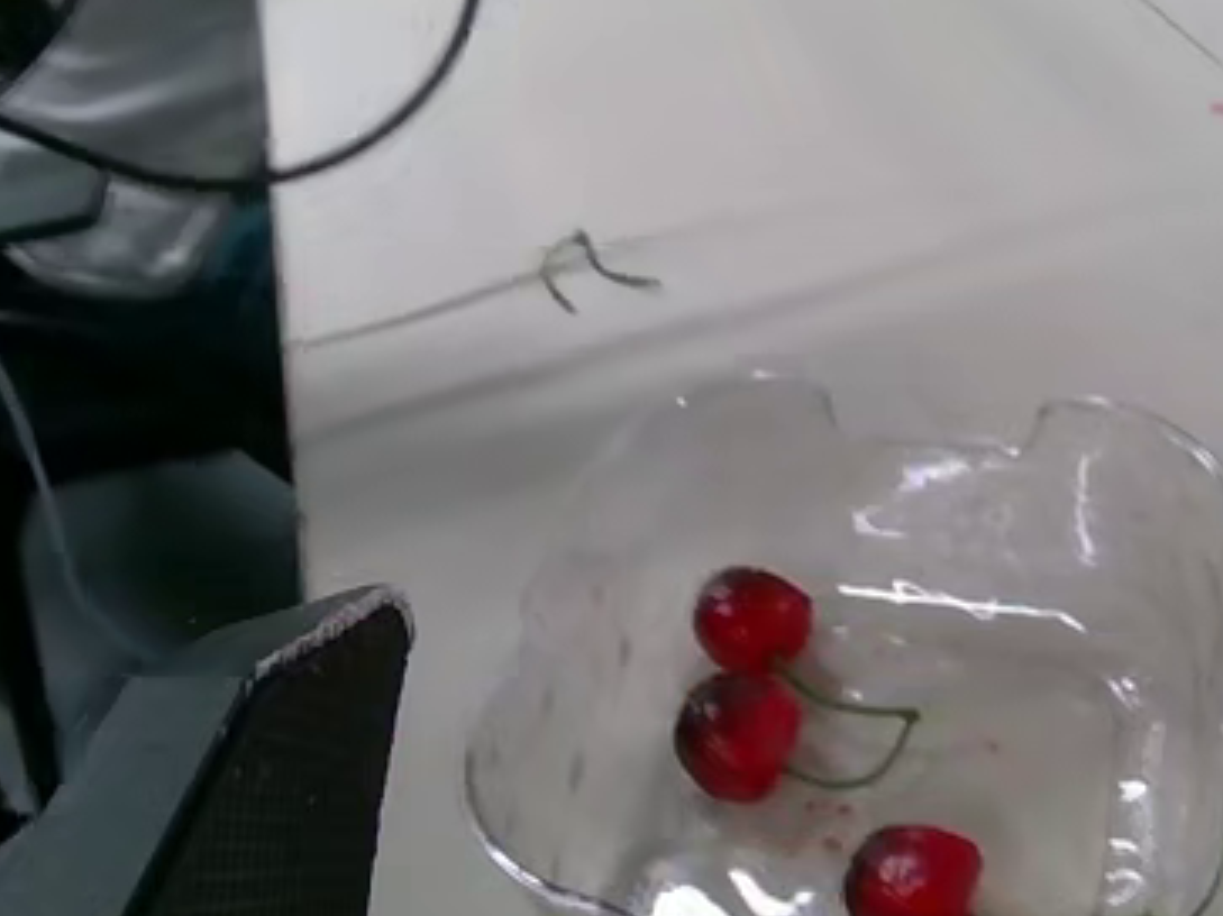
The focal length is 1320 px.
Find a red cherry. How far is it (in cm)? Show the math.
Location: (739, 725)
Endpoints: (707, 790), (763, 678)
Span in the image = √((763 − 707)² + (790 − 678)²) = 125 px
Real span ≈ 3.2 cm
Depth = focal length × real span ÷ span in the image = 1320 × 3.2 ÷ 125 = 33.8 cm
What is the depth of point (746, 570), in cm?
35.8
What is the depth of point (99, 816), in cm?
6.4
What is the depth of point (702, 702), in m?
0.336
